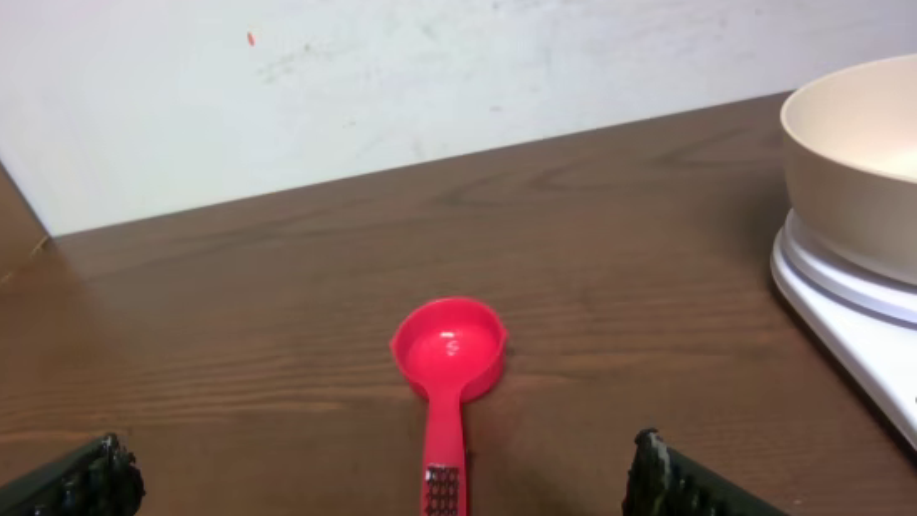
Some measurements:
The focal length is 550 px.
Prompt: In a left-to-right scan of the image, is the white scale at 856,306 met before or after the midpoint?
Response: After.

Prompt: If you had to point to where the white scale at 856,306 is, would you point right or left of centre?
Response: Right.

